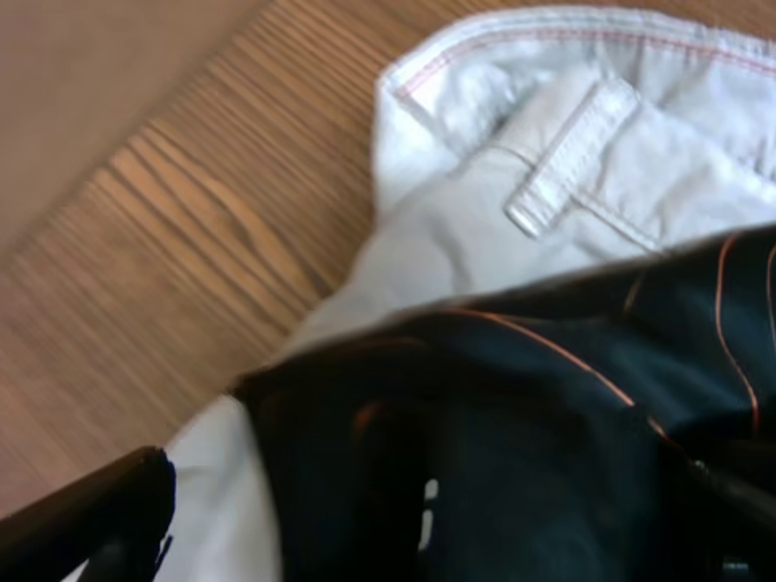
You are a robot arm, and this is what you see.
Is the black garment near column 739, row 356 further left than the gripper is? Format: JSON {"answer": false}
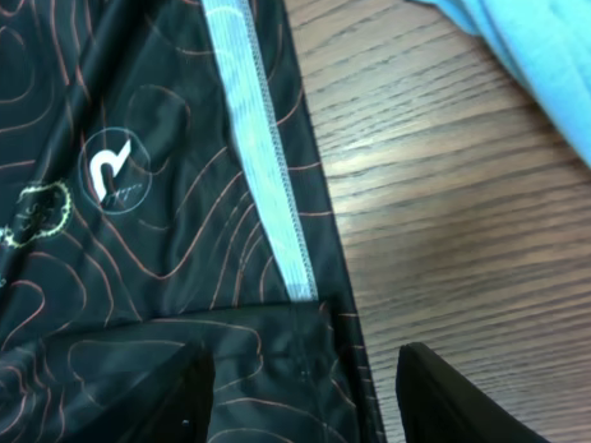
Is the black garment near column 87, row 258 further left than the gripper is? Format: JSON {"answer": true}
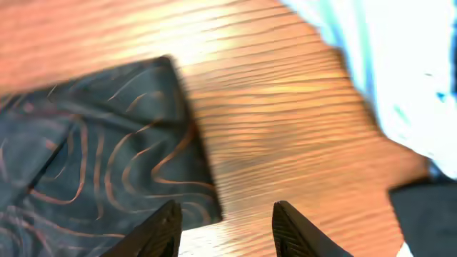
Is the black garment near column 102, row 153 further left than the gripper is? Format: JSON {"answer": true}
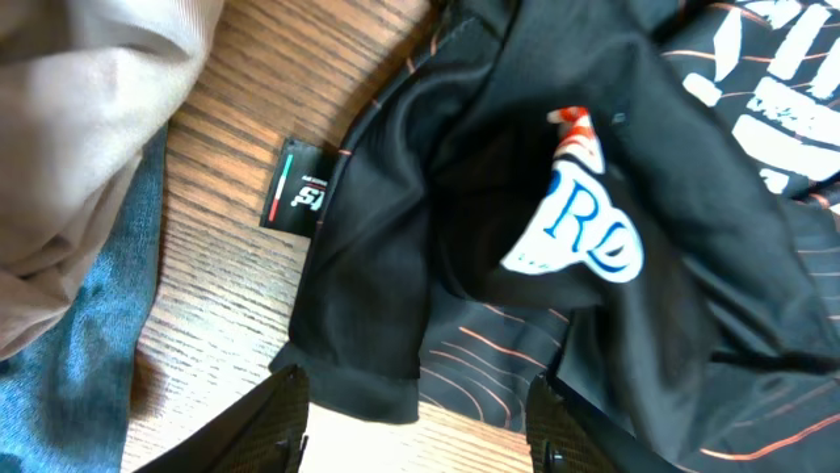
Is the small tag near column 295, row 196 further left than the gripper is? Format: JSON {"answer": true}
